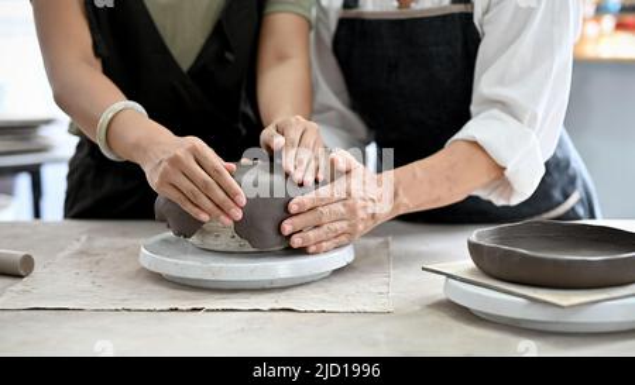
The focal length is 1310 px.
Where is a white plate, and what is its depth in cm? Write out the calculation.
Position in the image: (236, 264)
Endpoints: (140, 261), (352, 261)
Apparent size = 352 − 140 = 212 px
Physical size ≈ 24.0 cm
Distance from the camera = focal length × physical size / apparent size = 1310 × 24.0 / 212 = 148.3 cm
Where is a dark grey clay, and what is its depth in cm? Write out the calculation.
Position in the image: (256, 210)
Endpoints: (157, 219), (311, 189)
Apparent size = √((311 − 157)² + (219 − 189)²) = 157 px
Physical size ≈ 18.0 cm
Distance from the camera = focal length × physical size / apparent size = 1310 × 18.0 / 157 = 150.2 cm
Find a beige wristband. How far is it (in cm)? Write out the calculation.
Position in the image: (106, 126)
Endpoints: (102, 153), (126, 100)
Apparent size = √((126 − 102)² + (153 − 100)²) = 58 px
Physical size ≈ 7.2 cm
Distance from the camera = focal length × physical size / apparent size = 1310 × 7.2 / 58 = 162.6 cm
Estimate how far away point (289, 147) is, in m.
1.61
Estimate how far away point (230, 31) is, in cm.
182.5
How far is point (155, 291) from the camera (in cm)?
148.0
